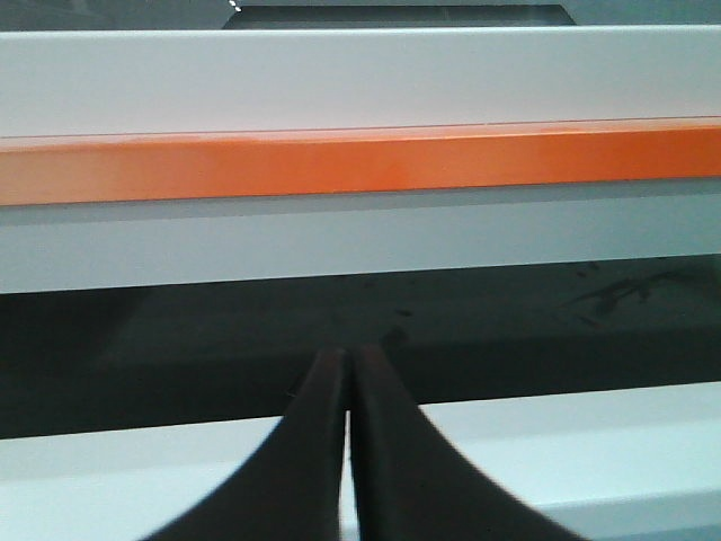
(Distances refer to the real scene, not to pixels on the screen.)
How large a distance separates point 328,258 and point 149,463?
11.4 centimetres

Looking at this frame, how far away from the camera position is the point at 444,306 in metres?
0.418

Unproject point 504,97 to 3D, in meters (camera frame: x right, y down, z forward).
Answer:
(0.063, -0.059, 0.225)

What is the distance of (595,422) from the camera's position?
253 mm

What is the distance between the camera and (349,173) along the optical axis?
20.3 cm

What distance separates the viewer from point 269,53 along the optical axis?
0.681ft

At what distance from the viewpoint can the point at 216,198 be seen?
8.49 inches

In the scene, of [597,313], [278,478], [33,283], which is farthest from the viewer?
[597,313]

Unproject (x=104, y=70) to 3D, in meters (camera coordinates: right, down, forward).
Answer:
(-0.088, -0.063, 0.203)

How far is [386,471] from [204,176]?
148 millimetres

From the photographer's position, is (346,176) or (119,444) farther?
(119,444)

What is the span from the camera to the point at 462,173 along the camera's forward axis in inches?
8.20

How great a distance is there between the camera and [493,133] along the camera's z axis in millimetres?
212

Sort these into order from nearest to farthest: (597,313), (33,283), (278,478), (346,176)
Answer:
1. (278,478)
2. (346,176)
3. (33,283)
4. (597,313)

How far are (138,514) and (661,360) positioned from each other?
30.7 centimetres

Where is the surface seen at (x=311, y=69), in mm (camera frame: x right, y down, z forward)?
(-14, -67, 211)

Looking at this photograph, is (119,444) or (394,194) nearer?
(394,194)

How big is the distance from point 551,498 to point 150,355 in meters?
0.251

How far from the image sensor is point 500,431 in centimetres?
24.7

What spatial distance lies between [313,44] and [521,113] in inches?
3.48

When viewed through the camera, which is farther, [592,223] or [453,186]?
[592,223]

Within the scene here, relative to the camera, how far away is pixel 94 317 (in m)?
0.408

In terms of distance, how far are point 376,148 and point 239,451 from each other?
141 millimetres
